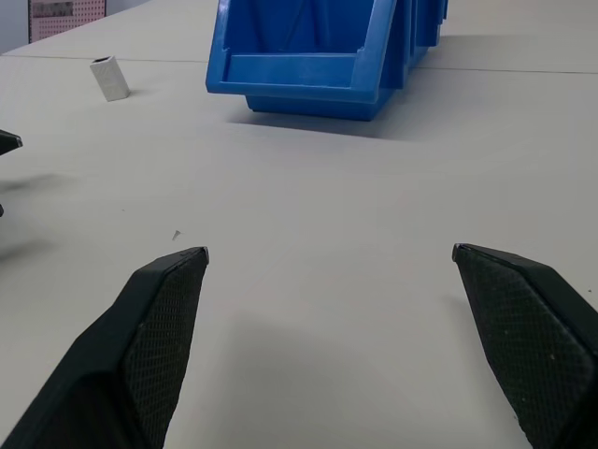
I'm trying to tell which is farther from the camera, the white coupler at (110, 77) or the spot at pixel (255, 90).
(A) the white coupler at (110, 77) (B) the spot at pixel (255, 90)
(A) the white coupler at (110, 77)
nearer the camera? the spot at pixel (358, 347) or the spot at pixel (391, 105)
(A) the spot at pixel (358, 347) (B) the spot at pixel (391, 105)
(A) the spot at pixel (358, 347)
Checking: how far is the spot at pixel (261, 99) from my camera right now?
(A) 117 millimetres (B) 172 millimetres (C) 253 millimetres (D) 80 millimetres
(C) 253 millimetres
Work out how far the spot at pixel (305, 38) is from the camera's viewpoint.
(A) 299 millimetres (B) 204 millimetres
(A) 299 millimetres
